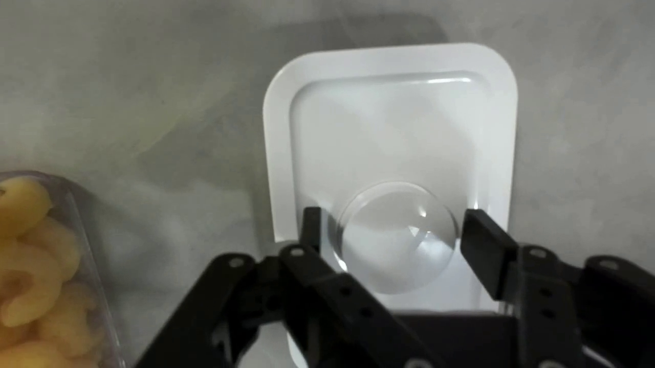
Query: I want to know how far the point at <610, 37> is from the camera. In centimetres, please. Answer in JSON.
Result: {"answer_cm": 19.5}
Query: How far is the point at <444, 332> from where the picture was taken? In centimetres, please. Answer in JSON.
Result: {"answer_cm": 8.9}
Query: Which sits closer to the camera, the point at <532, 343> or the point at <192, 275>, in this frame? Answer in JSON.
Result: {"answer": "point at <532, 343>"}
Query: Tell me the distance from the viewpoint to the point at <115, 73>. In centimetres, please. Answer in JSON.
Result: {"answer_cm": 16.3}
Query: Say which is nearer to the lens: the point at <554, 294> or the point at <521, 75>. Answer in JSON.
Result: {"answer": "point at <554, 294>"}
